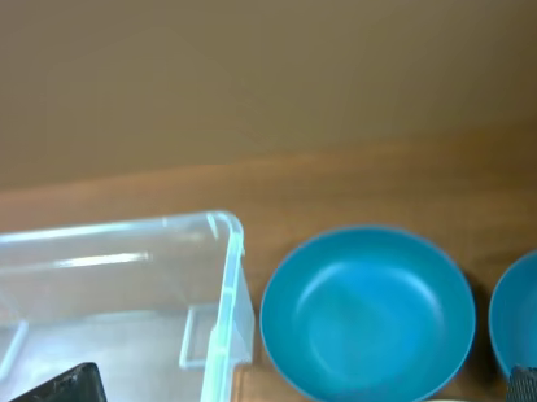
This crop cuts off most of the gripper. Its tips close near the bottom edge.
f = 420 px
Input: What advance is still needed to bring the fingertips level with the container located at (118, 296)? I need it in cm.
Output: About 31.1 centimeters.
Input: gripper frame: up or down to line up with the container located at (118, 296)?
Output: Down.
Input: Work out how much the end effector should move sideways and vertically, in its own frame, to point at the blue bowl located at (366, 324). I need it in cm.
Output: 5.1 centimeters right, then 20.0 centimeters down.
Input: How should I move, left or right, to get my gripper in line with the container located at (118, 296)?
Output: Left.
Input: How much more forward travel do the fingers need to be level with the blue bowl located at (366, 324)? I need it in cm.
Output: About 28.6 centimeters.
